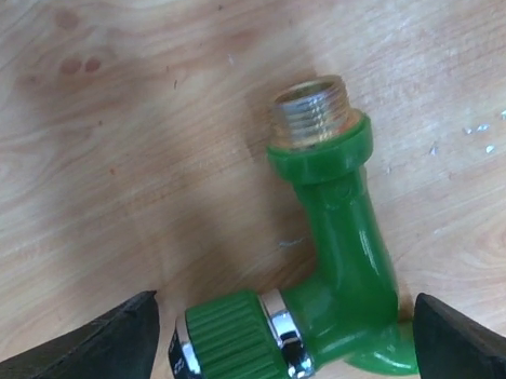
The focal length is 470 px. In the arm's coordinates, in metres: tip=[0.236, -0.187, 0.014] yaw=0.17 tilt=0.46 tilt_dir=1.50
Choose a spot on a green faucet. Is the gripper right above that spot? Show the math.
Green faucet: pixel (253, 342)
Spot straight below the gripper: (285, 301)
Offset right in the picture ≈ -0.012 m
Offset up in the picture ≈ 0.001 m
Picture right, in the arm's axes = (cos(yaw), sin(yaw)) = (cos(0.17), sin(0.17)) = (0.986, 0.169)
Picture up, in the arm's axes = (-sin(yaw), cos(yaw)) = (-0.169, 0.986)
Move = offset right · picture right + offset up · picture up = -0.012 · (0.986, 0.169) + 0.001 · (-0.169, 0.986) = (-0.012, -0.001) m
Target = tip + move = (0.236, -0.187) + (-0.012, -0.001) = (0.224, -0.188) m
Distance to move = √((-0.012)² + (-0.001)²) = 0.012 m
Lined up (within 0.02 m)? 0.012 < 0.02, so yes
